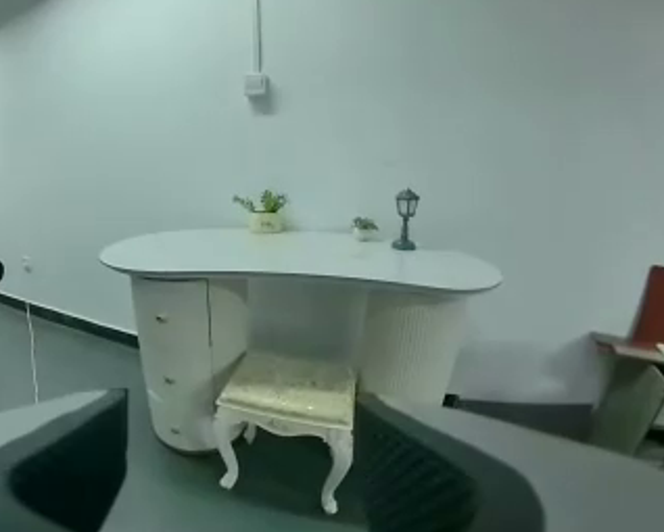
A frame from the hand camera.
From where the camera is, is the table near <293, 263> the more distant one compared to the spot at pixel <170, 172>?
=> no
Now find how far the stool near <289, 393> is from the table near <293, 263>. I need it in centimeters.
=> It's about 37.2 centimeters.
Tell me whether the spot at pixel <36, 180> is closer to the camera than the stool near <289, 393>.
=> no
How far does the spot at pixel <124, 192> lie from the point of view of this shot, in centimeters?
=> Somewhere near 138.9 centimeters.
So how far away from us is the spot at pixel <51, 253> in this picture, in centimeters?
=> It's roughly 156.5 centimeters from the lens.
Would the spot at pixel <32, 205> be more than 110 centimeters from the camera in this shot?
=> yes
